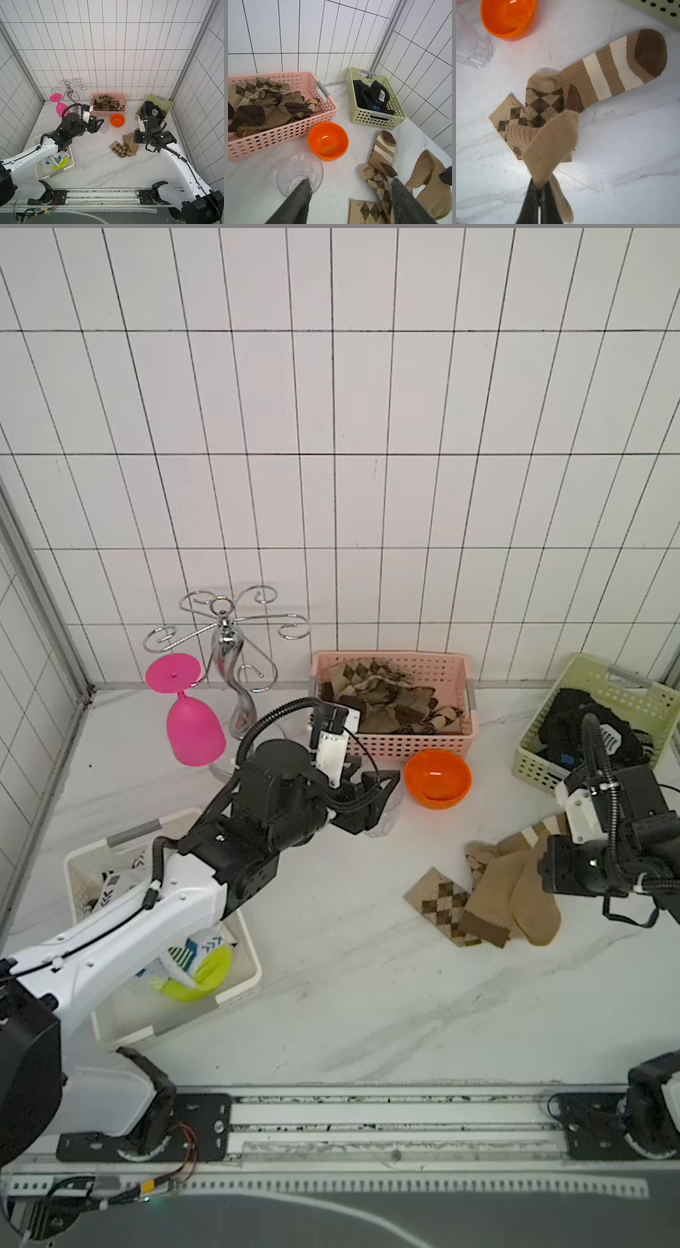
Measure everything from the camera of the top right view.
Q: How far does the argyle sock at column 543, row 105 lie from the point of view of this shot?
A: The camera is 22.1 cm from the argyle sock at column 543, row 105.
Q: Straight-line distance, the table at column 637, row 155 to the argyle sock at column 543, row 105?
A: Around 17.1 cm, point to point.
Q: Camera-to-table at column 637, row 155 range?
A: Somewhere near 23.5 cm.
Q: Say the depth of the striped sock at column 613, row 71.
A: Depth: 23.1 cm.
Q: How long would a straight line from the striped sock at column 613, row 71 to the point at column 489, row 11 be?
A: 25.1 cm
